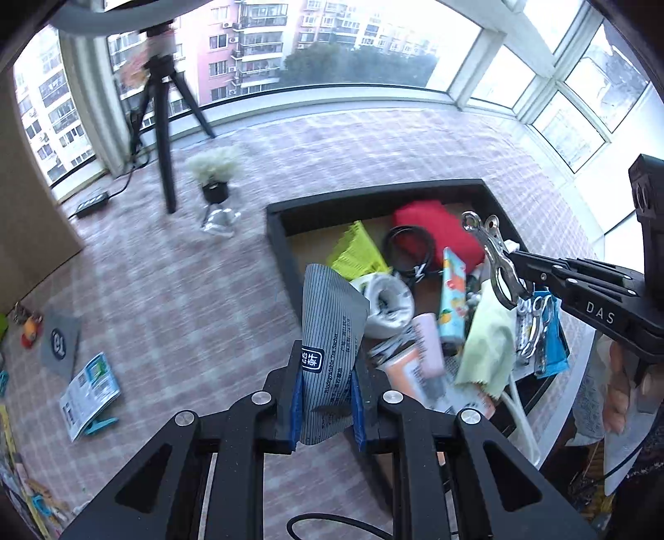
| the surface at x=224, y=246 ↔ the surface at x=493, y=381 distance (cm) | 30.9 |
| camera depth of the surface at x=538, y=345 (cm) | 23.7 |
| viewer distance to the surface at x=445, y=92 (cm) | 57.0 |
| distance camera to the surface at x=271, y=107 (cm) | 36.2 |
| the surface at x=271, y=107 ↔ the surface at x=328, y=418 distance (cm) | 45.9 |
